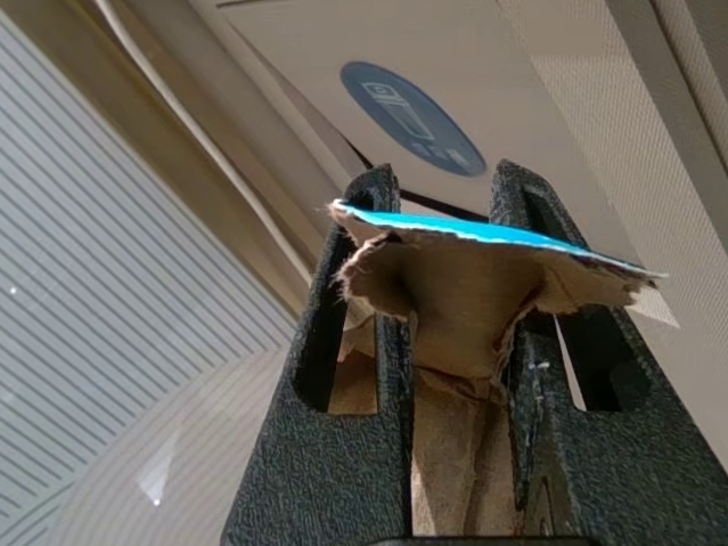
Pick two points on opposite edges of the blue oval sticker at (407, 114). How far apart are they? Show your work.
Physical span ~ 9.2 cm
Edges: (348, 62), (476, 175)
Span in the image = sqrt((476 - 348)**2 + (175 - 62)**2) = 171 px
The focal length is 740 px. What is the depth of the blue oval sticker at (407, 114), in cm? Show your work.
Depth = focal length * physical span / span in the image = 740 * 9.2 / 171 = 39.8 cm
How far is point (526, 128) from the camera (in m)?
0.312
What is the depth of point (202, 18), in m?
0.531
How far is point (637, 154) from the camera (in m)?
0.258
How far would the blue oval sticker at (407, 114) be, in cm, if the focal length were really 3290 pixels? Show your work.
Depth = focal length * physical span / span in the image = 3290 * 9.2 / 171 = 177.0 cm
